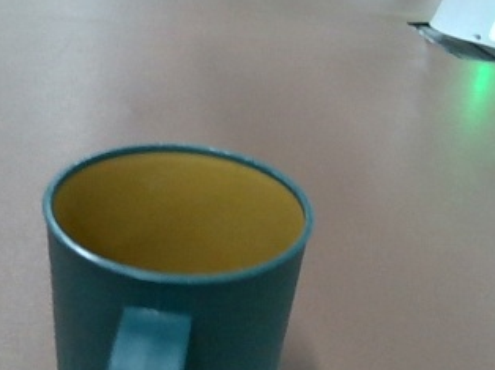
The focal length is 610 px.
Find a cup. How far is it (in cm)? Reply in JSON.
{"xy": [177, 241], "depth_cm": 23.5}
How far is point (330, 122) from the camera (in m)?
0.530
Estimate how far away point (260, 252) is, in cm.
22.0
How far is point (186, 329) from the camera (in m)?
0.157
